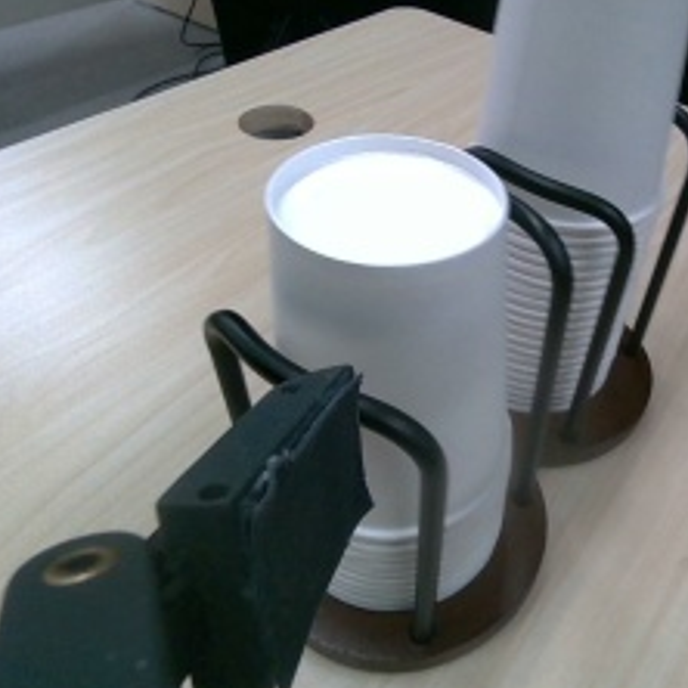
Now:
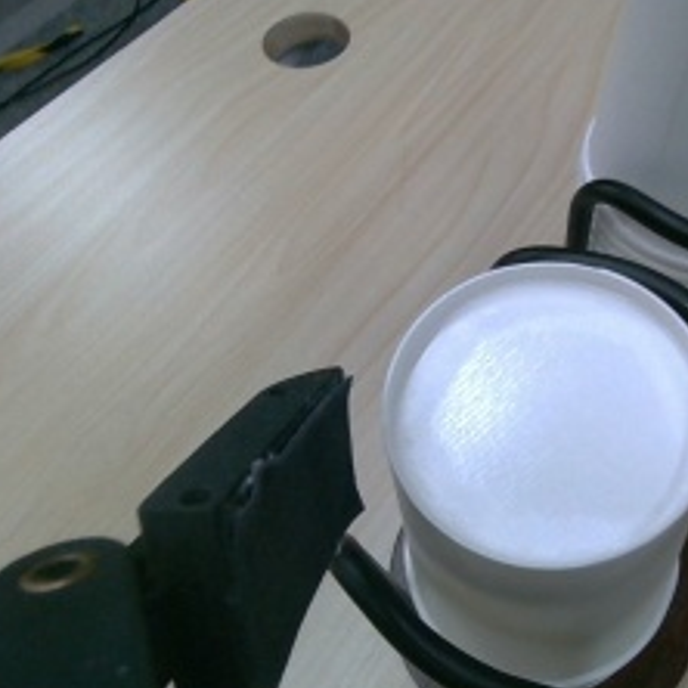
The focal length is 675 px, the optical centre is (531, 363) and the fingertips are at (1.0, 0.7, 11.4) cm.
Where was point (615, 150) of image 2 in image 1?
[490, 130]
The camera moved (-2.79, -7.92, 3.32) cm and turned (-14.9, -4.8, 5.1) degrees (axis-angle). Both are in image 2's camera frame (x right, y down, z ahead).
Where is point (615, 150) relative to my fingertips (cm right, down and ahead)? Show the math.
Same point in image 1: (490, 130)
Lens distortion: small
With the camera's turn undone = (490, 130) rotated by (14.9, 4.8, -5.1) degrees = (513, -87)
Shift in y = -87 - 150 = -237 px
Pixels from centre = -87 - 363 = -450 px
Depth = (focal length * move down - pixels from centre * move ahead) / shift = (675 * (-7.92) - (-450) * 3.32) / (-237) = (-5346 - (-1494)) / (-237) = -3852 / (-237) = 16.3 cm
Right of the camera = (x - centre x) * depth / focal length = (615 - 531) * 16.3 / 675 = 2.0 cm
Down from the camera = (y - centre y) * depth / focal length = (150 - 363) * 16.3 / 675 = -5.1 cm
From the fingertips = (right, down, depth) - fingertips = (2.0, -5.1, 16.3) - (1.0, 0.7, 11.4) = (1.0, -5.8, 4.9) cm
Between the fingers? no
